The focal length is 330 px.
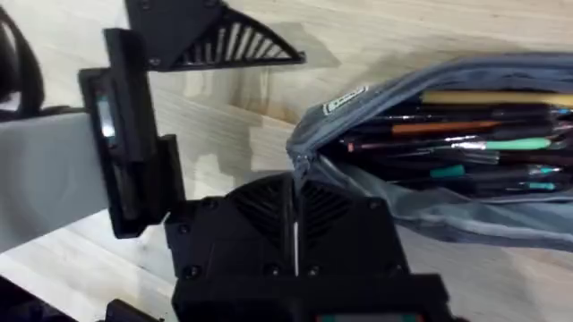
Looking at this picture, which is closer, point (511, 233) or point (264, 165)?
point (511, 233)

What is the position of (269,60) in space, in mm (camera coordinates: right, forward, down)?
(-13, 210, -62)

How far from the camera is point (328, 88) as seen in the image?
0.973ft

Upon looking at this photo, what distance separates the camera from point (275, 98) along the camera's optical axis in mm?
315

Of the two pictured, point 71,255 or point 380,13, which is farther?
point 71,255

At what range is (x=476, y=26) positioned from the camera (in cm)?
25.2

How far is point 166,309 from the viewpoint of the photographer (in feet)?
1.323

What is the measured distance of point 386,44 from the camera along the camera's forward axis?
0.903ft

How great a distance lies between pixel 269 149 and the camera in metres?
0.325

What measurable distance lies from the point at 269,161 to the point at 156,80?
155 mm

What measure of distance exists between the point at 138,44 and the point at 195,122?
0.170 m

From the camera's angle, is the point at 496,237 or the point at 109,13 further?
the point at 109,13

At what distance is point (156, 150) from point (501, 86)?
0.232 meters

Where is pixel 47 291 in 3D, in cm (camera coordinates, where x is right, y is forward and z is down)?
(-35.2, 47.3, 19.5)

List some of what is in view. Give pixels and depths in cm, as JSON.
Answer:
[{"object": "bag", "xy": [393, 89], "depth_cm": 21.6}]

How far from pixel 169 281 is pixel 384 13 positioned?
14.60 inches

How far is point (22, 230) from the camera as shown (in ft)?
0.495

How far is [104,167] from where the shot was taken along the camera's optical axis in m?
0.184
